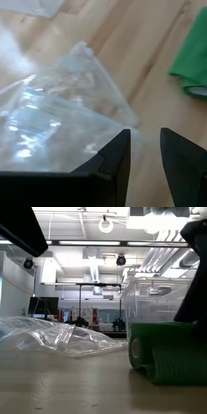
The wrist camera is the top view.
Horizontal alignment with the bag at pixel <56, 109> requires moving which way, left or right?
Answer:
Left
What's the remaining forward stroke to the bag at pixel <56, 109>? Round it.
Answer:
14 cm
